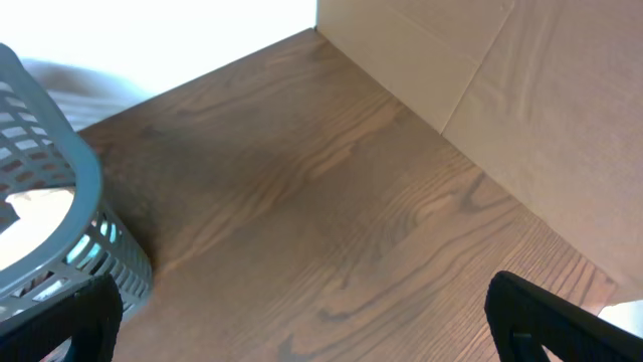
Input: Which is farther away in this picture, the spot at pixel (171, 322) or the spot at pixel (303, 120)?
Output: The spot at pixel (303, 120), it's more distant.
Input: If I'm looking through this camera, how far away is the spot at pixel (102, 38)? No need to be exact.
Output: 54 centimetres.
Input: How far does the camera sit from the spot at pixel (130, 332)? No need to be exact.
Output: 45 centimetres.
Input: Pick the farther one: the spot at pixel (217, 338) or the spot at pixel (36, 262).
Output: Probably the spot at pixel (217, 338).
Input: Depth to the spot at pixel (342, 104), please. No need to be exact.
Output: The camera is 69 centimetres from the spot at pixel (342, 104).
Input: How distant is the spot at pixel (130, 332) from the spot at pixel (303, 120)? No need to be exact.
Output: 45 centimetres or so.
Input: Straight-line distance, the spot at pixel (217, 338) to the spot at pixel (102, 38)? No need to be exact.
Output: approx 51 centimetres
